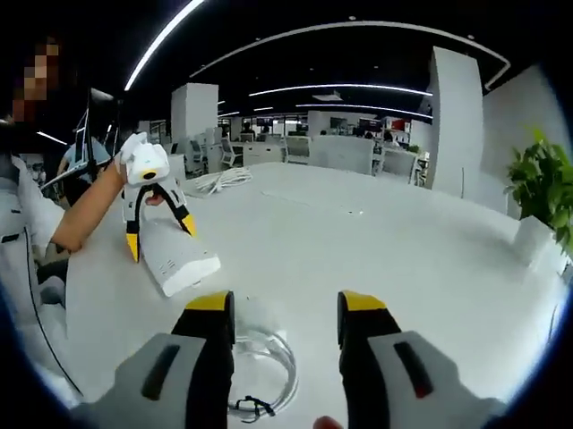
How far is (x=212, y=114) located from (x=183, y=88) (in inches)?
47.19

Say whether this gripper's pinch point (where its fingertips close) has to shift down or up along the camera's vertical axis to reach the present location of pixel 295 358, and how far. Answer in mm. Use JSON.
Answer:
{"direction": "down", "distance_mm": 79}

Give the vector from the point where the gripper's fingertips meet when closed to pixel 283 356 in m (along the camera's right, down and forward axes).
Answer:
(-0.014, 0.077, 0.008)

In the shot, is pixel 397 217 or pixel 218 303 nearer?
pixel 218 303

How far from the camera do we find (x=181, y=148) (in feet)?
13.07

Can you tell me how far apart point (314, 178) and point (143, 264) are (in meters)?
0.69

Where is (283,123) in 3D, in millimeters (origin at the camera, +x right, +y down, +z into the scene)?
(-73, -2465, 4840)

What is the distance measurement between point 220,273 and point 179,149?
481.3 cm

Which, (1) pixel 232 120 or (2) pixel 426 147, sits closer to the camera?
(2) pixel 426 147

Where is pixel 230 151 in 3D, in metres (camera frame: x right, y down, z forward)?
(-1.042, -1.145, 3.313)

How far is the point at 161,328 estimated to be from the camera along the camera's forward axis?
143 mm

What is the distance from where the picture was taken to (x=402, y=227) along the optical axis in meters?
0.37

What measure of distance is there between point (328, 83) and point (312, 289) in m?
5.02

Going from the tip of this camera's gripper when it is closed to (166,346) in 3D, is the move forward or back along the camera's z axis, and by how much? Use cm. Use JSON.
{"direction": "back", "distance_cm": 8.0}

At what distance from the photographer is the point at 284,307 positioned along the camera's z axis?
194 mm

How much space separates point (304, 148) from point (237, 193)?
2.19m

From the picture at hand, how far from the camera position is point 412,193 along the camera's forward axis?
650mm

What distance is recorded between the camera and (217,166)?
361.7 centimetres

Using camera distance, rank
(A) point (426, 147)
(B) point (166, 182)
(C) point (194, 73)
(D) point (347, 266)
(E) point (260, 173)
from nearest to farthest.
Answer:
(D) point (347, 266)
(B) point (166, 182)
(E) point (260, 173)
(C) point (194, 73)
(A) point (426, 147)

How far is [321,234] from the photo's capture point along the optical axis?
1.148 ft

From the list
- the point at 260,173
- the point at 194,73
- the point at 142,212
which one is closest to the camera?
the point at 142,212

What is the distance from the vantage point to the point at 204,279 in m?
0.23

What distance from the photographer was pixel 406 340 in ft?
0.16

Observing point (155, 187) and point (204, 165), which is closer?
point (155, 187)

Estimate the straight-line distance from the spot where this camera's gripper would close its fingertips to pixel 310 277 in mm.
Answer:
121

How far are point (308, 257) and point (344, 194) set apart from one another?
1.201ft

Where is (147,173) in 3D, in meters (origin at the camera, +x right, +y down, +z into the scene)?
(-0.207, -0.058, 0.222)
